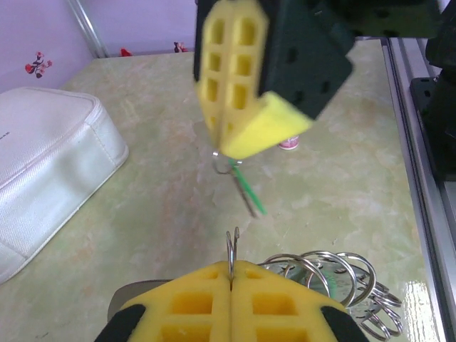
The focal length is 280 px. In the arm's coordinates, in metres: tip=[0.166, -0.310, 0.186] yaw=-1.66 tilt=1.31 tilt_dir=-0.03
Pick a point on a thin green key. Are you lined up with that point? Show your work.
Thin green key: at (252, 192)
Spot straight below the gripper: below the image
Gap right in the image ≈ -0.011 m
Gap up in the image ≈ 0.175 m
Image right, in the arm's axes = (cos(yaw), sin(yaw)) = (cos(-1.66), sin(-1.66)) = (-0.089, -0.996)
Image up, in the arm's axes = (-sin(yaw), cos(yaw)) = (0.996, -0.089)
Move = gap right × image right + gap up × image up = -0.011 × (-0.089, -0.996) + 0.175 × (0.996, -0.089) = (0.175, -0.005) m
Goal = tip + move = (0.166, -0.310) + (0.175, -0.005) = (0.341, -0.315) m
Length of the move = √(0.175² + (-0.005)²) = 0.175 m
Lined up (within 0.02 m)? 0.175 ≥ 0.02, so no
